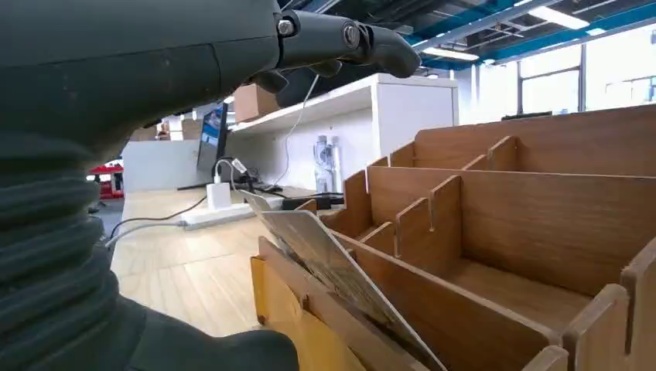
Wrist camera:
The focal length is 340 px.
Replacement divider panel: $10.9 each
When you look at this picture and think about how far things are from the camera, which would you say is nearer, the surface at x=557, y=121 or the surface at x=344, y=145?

surface at x=557, y=121

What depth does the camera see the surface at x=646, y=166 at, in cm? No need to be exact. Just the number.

15

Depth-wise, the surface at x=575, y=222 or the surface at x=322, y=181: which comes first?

surface at x=575, y=222

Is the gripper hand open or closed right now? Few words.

Open, fingers spread apart

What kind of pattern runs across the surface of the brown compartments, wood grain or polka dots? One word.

Grain

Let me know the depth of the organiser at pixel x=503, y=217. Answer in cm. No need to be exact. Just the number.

17

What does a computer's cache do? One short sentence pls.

It keeps frequently used data close at hand so it can be accessed faster.

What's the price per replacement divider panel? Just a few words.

$10.9 each

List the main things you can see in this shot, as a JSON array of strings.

["black robot hand", "brown wooden organiser", "thin flat panel", "white shelf", "monitor", "white power strip", "white plug adapter", "cables", "cardboard box", "windows", "ceiling lights"]

